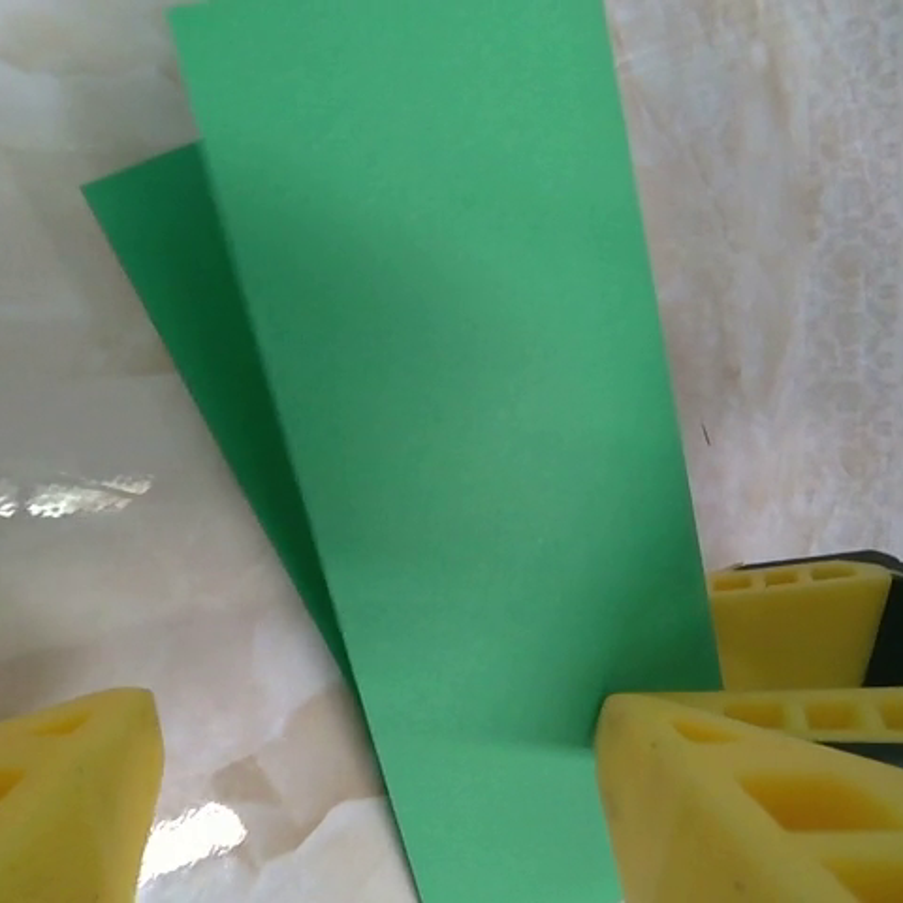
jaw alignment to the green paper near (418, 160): Right: 0.4 cm and up: 6.5 cm.
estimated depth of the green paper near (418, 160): 9.3 cm.
